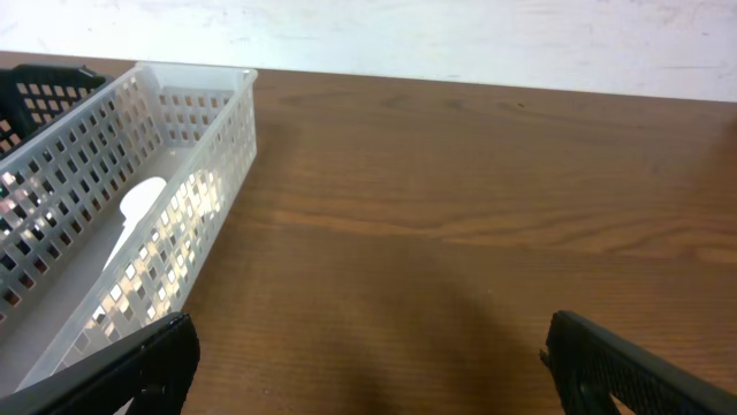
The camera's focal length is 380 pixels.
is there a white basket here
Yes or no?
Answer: Yes
